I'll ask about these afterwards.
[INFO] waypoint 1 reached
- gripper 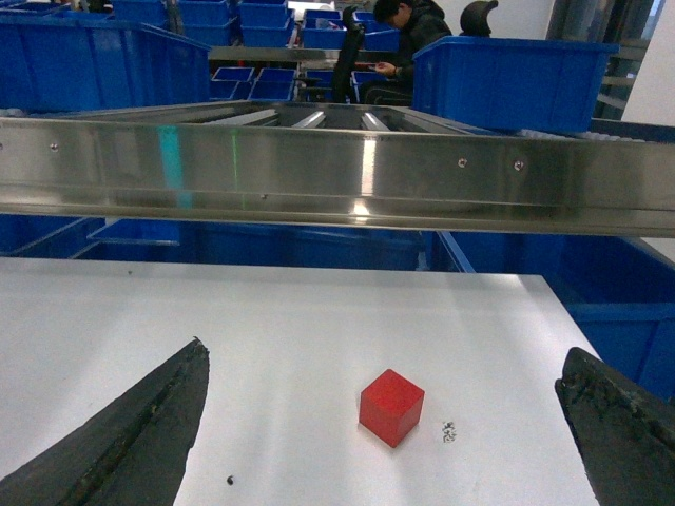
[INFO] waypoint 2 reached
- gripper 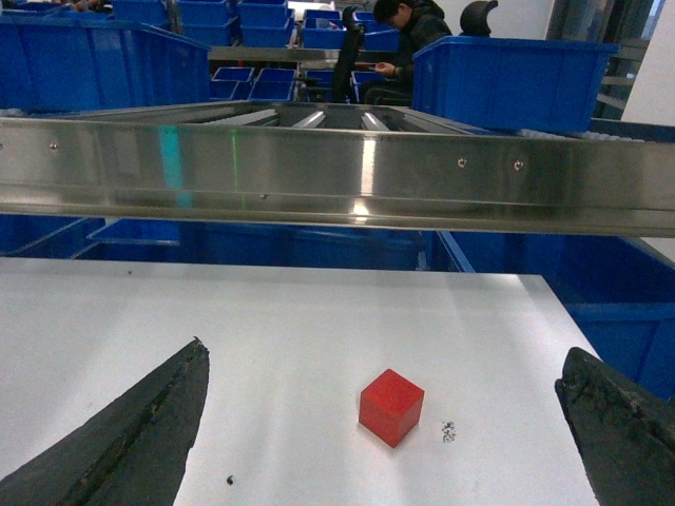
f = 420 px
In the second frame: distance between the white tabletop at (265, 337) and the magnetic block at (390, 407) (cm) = 16.6
